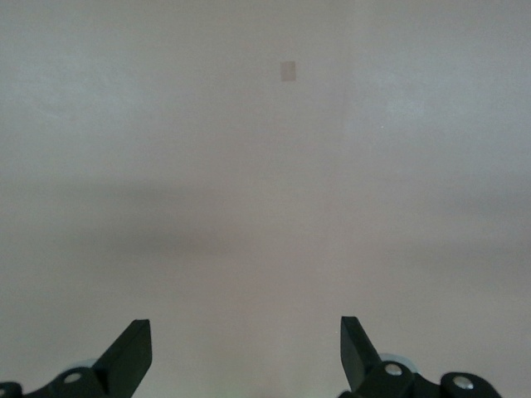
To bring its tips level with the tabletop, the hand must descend 0.392 metres.
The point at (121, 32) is 0.000 metres above the tabletop.
